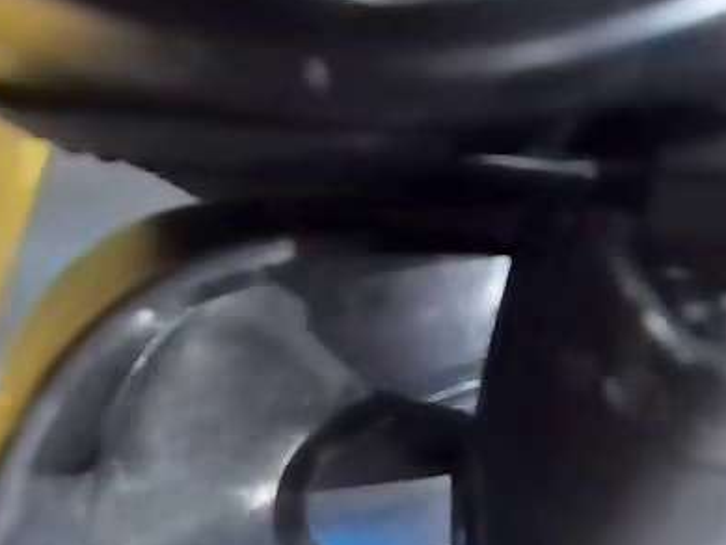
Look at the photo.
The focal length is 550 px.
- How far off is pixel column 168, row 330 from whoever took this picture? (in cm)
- 7.3 cm
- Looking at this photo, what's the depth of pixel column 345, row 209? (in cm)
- 6.4 cm
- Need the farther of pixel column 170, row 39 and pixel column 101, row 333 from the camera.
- pixel column 101, row 333
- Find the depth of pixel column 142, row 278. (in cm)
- 6.4 cm
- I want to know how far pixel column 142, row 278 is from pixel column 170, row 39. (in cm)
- 2.8 cm
